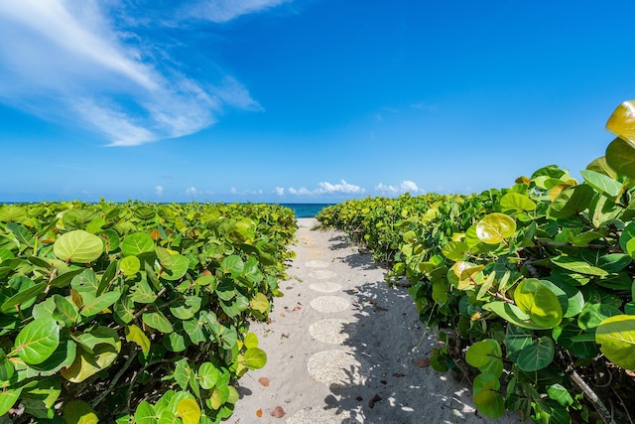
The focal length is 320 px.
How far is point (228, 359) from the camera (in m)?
1.568
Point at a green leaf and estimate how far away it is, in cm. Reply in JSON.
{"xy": [91, 361], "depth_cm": 92.9}
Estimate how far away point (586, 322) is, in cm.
81.9
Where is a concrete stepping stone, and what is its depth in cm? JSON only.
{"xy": [336, 368], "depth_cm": 228.4}
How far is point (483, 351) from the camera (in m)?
1.050
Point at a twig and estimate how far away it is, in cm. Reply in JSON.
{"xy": [116, 376], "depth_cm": 115.9}
